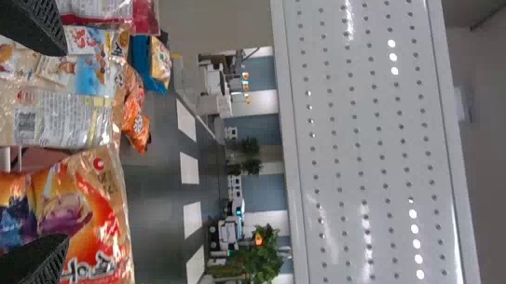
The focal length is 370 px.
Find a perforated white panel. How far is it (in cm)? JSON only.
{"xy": [367, 145], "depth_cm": 40.0}
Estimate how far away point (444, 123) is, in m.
0.397
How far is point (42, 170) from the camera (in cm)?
37.6
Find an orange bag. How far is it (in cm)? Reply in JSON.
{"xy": [49, 210], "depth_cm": 35.8}
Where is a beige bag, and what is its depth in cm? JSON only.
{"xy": [21, 100], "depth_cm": 36.4}
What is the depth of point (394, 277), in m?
0.385
